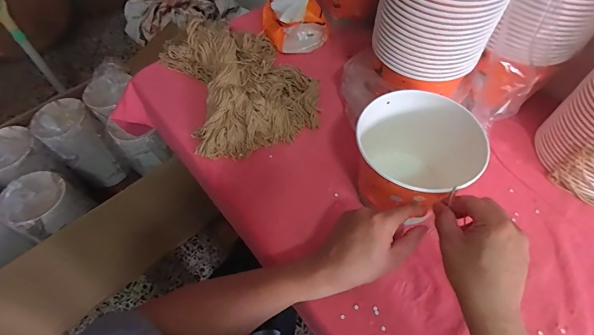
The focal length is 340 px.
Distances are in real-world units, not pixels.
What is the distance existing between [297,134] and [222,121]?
0.135 m

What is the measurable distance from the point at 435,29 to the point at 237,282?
17.01 inches

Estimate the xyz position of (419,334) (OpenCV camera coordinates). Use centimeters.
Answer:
(15.7, 21.4, 43.1)

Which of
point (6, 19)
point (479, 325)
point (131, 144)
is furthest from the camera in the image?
point (6, 19)

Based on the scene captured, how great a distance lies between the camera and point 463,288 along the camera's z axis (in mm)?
337

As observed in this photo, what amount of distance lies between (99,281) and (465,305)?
3.162 ft

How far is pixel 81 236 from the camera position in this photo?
34.98 inches

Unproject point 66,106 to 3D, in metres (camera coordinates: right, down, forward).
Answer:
(-0.741, -0.195, 1.084)

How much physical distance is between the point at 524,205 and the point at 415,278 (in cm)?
21.8

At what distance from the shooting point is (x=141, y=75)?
0.711 meters

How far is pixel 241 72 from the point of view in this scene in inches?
25.27

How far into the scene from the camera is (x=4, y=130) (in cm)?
103.7

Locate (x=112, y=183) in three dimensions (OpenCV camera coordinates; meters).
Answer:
(-0.703, 0.059, 1.285)

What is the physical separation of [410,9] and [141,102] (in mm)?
551

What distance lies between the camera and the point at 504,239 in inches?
13.16

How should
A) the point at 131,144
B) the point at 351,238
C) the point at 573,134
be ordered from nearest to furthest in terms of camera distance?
the point at 351,238, the point at 573,134, the point at 131,144

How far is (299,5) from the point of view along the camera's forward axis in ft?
2.275

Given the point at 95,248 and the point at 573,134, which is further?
the point at 95,248

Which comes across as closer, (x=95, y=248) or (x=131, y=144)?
(x=95, y=248)

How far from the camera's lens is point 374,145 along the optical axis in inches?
20.87

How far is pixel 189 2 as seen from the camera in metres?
1.169

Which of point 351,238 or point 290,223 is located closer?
point 351,238

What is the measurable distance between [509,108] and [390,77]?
19.8 cm
